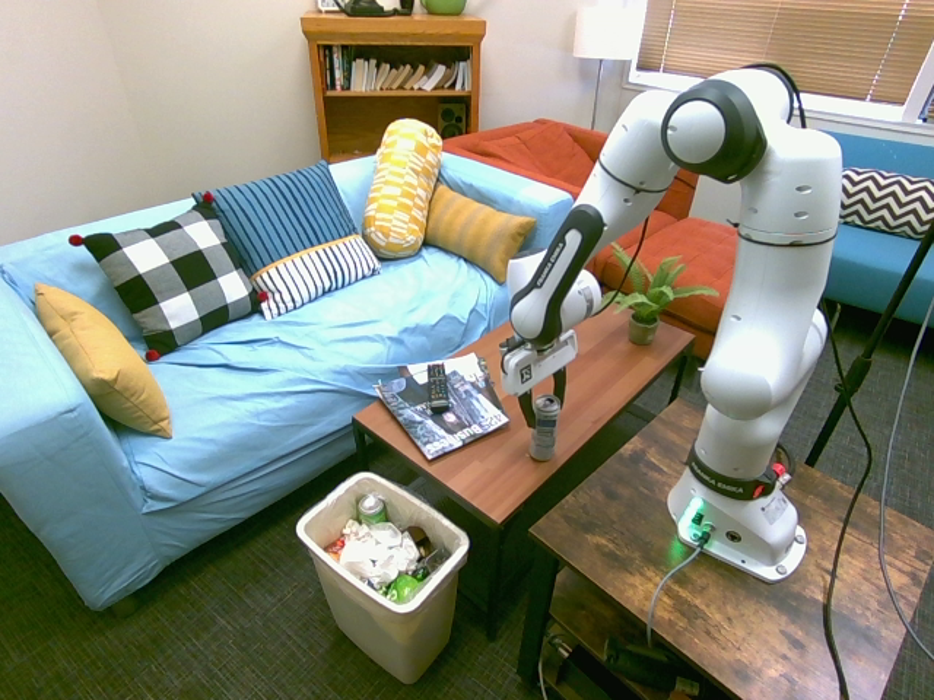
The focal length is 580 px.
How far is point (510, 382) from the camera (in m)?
1.075
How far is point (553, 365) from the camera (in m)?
1.142
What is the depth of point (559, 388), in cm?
118.9
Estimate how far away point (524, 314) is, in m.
0.935
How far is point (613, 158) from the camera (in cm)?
79.3
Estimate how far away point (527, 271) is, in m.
1.024
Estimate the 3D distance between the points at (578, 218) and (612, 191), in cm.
5.8
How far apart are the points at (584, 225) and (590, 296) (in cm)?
18.1
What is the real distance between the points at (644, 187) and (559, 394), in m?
0.514
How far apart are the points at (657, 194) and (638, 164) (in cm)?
6.0
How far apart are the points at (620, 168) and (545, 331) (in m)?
0.273
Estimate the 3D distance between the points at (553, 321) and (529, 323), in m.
0.041
